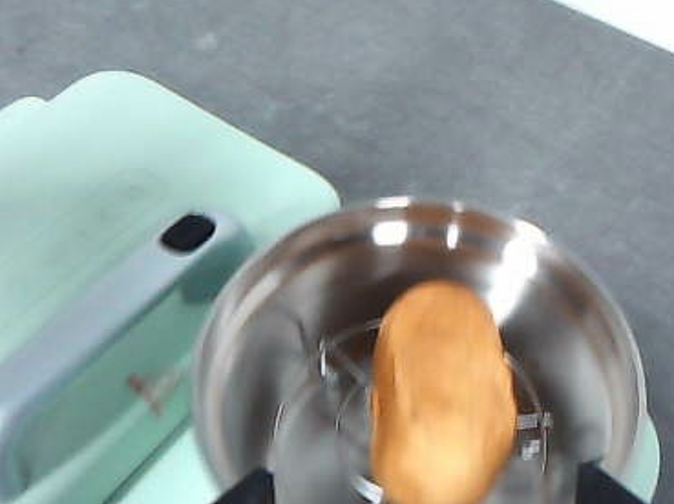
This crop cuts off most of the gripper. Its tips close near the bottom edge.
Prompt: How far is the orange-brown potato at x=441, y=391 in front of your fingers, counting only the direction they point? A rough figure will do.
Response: About 6 in.

